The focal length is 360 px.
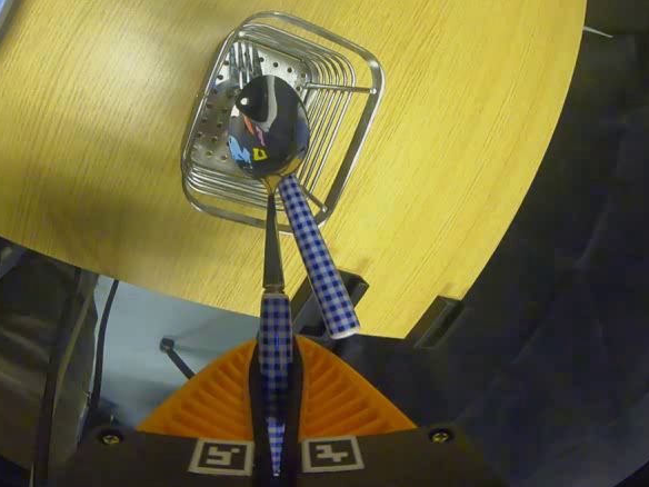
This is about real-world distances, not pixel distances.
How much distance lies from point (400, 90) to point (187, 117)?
17.3 cm

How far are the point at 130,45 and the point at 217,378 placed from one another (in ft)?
0.756

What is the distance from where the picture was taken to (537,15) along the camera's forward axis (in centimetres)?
27.7

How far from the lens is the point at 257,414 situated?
93 millimetres

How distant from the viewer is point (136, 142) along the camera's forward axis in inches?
8.26

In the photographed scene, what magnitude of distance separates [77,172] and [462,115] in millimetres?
334

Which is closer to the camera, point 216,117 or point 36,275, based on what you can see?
point 216,117

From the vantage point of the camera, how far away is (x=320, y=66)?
0.231 m

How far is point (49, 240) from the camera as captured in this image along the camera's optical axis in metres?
0.212

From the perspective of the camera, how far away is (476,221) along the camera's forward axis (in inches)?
14.78

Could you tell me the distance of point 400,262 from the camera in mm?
354

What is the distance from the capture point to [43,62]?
0.154 m

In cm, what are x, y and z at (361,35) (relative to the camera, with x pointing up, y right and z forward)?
(18.0, 3.4, 23.0)

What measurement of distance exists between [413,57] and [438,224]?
0.185 metres

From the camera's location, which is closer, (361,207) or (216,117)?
(216,117)

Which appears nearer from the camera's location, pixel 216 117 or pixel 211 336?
pixel 216 117

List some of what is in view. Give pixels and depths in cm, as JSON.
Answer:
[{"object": "checked handle", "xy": [275, 319], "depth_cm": 13.2}]

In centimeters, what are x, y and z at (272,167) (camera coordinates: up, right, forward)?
(4.1, -2.4, 16.6)
